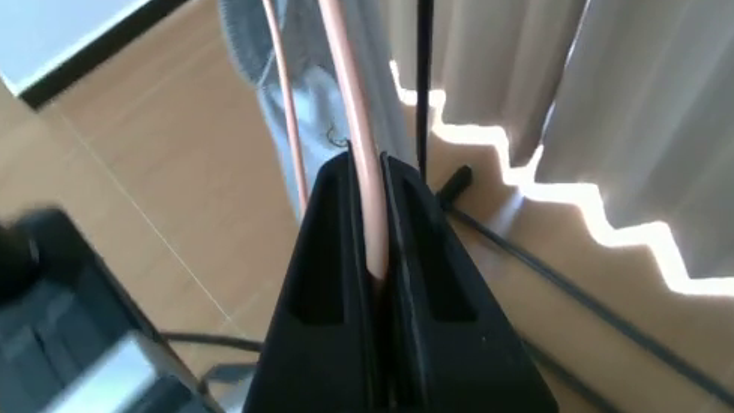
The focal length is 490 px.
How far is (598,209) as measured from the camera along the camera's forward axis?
3.457 ft

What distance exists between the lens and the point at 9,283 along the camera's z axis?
432 millimetres

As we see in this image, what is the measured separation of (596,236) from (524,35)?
0.461m

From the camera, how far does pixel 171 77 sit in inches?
57.37

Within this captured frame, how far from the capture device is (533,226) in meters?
1.058

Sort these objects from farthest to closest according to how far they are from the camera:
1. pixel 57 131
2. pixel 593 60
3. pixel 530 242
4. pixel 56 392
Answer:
pixel 57 131
pixel 530 242
pixel 593 60
pixel 56 392

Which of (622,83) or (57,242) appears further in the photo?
(622,83)

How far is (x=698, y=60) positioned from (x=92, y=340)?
0.791m

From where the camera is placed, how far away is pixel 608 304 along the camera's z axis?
979mm

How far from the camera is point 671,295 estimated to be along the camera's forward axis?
96.7 cm

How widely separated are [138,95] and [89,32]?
1.049ft

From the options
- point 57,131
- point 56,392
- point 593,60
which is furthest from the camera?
point 57,131

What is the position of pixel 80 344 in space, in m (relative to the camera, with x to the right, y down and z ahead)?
(-0.263, 0.127, 0.427)

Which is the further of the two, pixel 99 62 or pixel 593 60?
pixel 99 62

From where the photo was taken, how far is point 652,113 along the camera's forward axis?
0.777 m

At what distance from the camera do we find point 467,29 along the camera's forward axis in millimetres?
859

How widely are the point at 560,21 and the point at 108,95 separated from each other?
4.414 ft

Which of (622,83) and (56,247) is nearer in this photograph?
(56,247)

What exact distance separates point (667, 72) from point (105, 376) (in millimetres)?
791

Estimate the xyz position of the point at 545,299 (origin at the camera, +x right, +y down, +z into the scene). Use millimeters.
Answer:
(353, 185, 997)

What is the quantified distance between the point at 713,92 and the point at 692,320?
0.470 m

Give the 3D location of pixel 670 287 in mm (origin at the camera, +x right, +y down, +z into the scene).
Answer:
(583, 156, 977)

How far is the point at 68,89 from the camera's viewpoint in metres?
1.520
